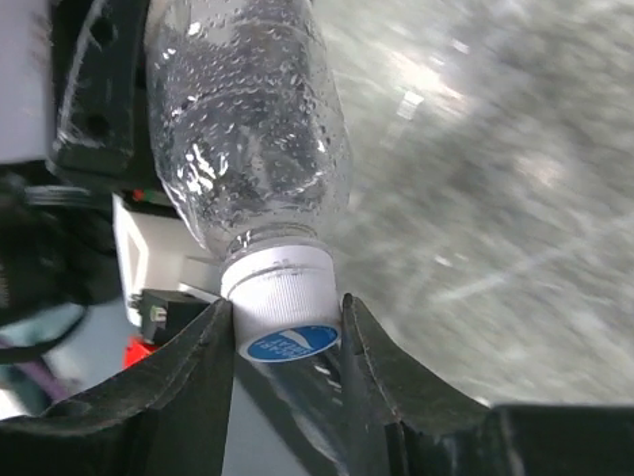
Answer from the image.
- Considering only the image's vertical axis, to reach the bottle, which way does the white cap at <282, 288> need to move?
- up
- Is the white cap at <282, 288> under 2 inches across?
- yes
